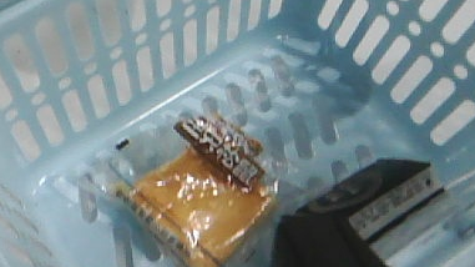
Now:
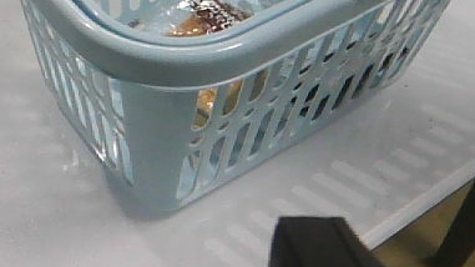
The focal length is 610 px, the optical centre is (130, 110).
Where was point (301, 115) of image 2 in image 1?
out of view
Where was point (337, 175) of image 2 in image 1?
out of view
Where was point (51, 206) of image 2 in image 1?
out of view
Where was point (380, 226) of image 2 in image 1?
out of view
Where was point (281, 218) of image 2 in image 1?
on the gripper
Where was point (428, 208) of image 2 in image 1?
out of view
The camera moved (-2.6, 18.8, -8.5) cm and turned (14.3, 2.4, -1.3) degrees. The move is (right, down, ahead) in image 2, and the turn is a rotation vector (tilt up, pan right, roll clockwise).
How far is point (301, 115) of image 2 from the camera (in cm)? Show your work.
Match in image 1: out of view, so can't triangulate
Depth ≈ 42.2 cm
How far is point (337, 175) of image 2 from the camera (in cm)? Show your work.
Match in image 1: out of view, so can't triangulate
Depth ≈ 43.2 cm
